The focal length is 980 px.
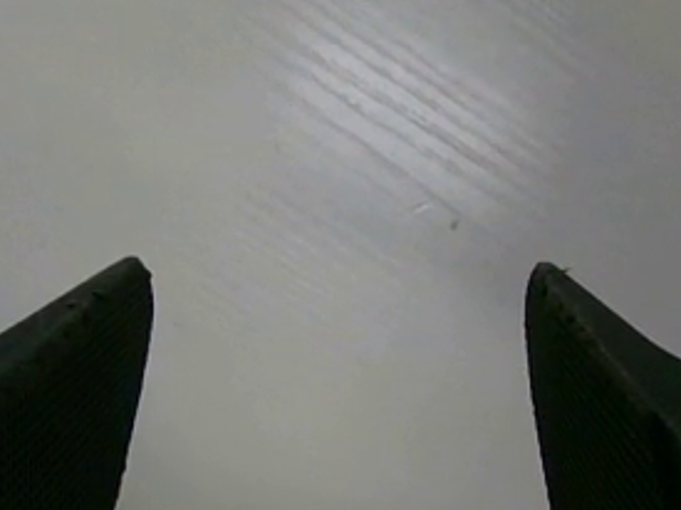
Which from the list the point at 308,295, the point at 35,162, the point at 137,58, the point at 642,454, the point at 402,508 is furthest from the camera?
the point at 402,508

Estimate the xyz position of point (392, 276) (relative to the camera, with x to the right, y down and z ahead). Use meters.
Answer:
(0.015, 0.006, 0.276)

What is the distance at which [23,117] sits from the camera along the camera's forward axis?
0.25m

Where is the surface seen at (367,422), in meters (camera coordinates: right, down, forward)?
(0.009, 0.053, 0.316)

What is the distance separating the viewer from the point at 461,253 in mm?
269

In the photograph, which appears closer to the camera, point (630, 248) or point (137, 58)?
point (137, 58)

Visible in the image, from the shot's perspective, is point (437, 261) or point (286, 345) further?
point (286, 345)

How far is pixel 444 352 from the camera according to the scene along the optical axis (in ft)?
0.97

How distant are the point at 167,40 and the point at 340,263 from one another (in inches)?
3.16

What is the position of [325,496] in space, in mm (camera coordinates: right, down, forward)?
(-5, 81, 341)

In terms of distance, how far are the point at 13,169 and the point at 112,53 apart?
0.155 ft

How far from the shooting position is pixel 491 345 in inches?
11.50

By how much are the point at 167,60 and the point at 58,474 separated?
144 millimetres

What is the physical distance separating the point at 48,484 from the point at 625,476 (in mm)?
59

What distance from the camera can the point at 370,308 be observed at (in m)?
0.28

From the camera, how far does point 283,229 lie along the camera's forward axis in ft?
0.87

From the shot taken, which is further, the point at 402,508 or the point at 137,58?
the point at 402,508

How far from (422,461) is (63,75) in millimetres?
171

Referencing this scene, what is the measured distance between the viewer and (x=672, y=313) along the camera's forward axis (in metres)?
0.28

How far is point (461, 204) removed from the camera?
25.9 centimetres

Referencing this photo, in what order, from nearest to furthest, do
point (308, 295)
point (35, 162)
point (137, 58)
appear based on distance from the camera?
point (137, 58) < point (35, 162) < point (308, 295)

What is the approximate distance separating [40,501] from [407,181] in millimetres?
164

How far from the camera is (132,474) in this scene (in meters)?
0.34
